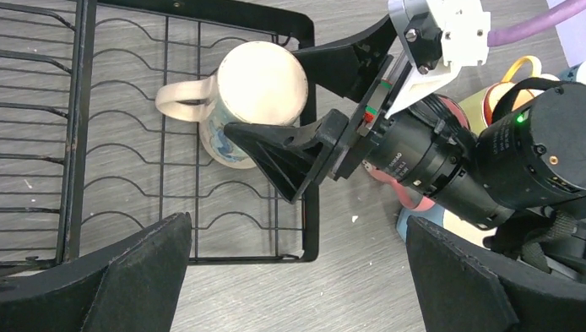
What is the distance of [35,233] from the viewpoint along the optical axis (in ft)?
1.16

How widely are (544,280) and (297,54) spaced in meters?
0.27

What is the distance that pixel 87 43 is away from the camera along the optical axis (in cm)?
18.3

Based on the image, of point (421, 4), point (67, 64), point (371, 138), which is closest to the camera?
point (421, 4)

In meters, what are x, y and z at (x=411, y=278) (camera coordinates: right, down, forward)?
(0.162, 0.154, 0.488)

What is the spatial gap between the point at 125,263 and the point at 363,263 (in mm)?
411

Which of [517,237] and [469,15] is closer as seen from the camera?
[469,15]

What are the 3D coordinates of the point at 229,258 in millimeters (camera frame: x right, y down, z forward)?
(-71, 103, 403)

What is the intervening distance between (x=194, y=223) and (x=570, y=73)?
56.7 cm

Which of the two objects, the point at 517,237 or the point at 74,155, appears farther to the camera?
the point at 517,237

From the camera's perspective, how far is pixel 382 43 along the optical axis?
0.27 metres

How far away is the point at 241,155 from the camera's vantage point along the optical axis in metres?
0.35

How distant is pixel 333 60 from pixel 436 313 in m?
0.23

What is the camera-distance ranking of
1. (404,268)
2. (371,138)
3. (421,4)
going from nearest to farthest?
(421,4), (371,138), (404,268)

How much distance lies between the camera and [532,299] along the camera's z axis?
0.218 feet

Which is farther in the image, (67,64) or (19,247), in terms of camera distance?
(67,64)

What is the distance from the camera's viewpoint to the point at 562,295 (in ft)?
0.21

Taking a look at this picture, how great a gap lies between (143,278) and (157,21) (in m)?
0.39

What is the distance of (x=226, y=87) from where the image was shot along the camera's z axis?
0.942 ft

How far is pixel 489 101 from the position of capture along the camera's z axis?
429 mm

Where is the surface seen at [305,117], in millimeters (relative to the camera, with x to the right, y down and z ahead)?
(15, -58, 440)

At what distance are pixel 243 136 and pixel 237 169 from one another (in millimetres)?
154

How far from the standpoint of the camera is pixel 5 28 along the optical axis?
37.8cm
